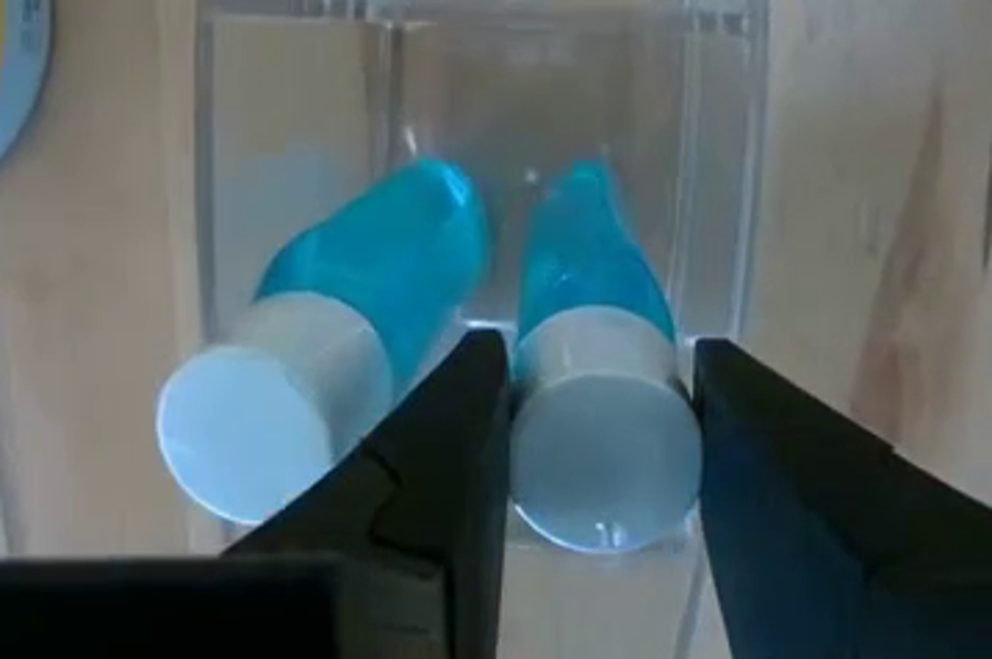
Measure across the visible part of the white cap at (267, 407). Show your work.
Physical size ≈ 2.5 cm
Edges: (178, 484), (367, 322)
Size in pixels = √((367 − 178)² + (484 − 322)²) = 249 px
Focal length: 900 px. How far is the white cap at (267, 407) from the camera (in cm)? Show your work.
Distance from the camera = focal length × physical size ÷ size in pixels = 900 × 2.5 ÷ 249 = 9.0 cm
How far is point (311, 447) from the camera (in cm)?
8.9
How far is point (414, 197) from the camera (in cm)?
14.4
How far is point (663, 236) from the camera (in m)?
0.179
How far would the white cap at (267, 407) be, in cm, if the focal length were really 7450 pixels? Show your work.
Distance from the camera = focal length × physical size ÷ size in pixels = 7450 × 2.5 ÷ 249 = 74.8 cm
